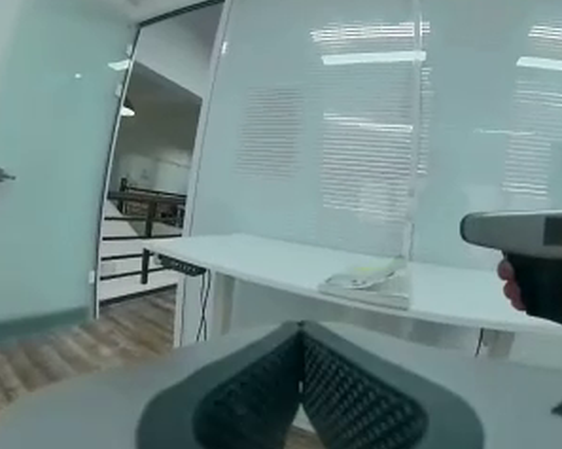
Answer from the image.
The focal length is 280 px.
How far off is point 316,245 from whoever took this picture, in centimetres? Round it. Don't use digits. one hundred nineteen centimetres
distance camera point 508,288
(in centimetres) Round it. Don't use digits. twenty centimetres
Depth to point 542,220, please. (in centimetres) Round it. Don't use digits. fifteen centimetres
Determine the distance from point 542,220 to point 385,194. (in centimetres) Round it. Don't use digits. ninety-five centimetres
Give me the range from the camera to point 515,167. (in centimetres) Round it. Don't use digits. eighty-four centimetres
Of point 385,194 and point 354,345, which lies nearer to the camera? point 354,345
is point 371,25 further away than 67 centimetres from cam
(Y/N) Y
Any idea how far point 371,25 is from point 316,245, in centimetres? Round it. Don't use digits. one hundred one centimetres
